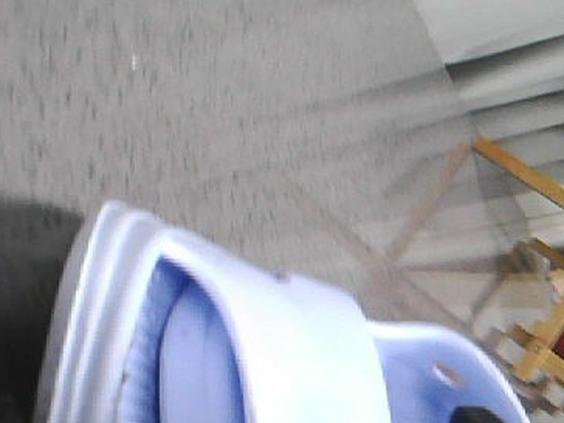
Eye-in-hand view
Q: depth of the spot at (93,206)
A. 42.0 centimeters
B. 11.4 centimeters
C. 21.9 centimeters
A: C
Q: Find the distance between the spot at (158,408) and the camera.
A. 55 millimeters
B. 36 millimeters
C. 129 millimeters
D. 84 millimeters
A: C
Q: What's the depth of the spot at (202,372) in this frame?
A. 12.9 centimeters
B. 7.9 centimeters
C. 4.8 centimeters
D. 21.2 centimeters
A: A
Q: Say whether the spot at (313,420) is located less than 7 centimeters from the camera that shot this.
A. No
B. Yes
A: A
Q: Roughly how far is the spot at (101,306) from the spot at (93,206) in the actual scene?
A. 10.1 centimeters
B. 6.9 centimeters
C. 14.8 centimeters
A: A
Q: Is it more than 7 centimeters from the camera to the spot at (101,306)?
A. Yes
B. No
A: A
